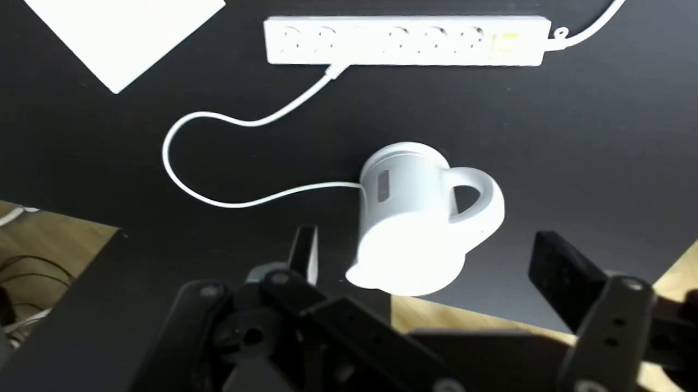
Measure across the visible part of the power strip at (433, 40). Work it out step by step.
Physical size ≈ 32.7 cm
Opposite edges: (265, 40), (547, 40)
Size in the image = 547 - 265 = 282 px
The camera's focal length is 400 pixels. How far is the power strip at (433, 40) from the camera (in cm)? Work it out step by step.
Distance = focal length × physical size / size in the image = 400 × 32.7 / 282 = 46.4 cm
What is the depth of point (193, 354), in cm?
8.5
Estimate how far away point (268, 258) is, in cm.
71.4
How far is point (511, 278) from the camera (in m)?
0.702
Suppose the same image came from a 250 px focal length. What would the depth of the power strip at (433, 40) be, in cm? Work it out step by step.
Distance = focal length × physical size / size in the image = 250 × 32.7 / 282 = 29.0 cm
